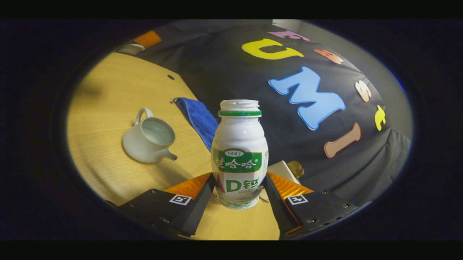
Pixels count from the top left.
How far is the bottle at (240, 148) from me, looking through this camera? 0.095 metres.
Compared to 0.079 metres, is the bottle at (240, 148) wider? Yes or no? No.
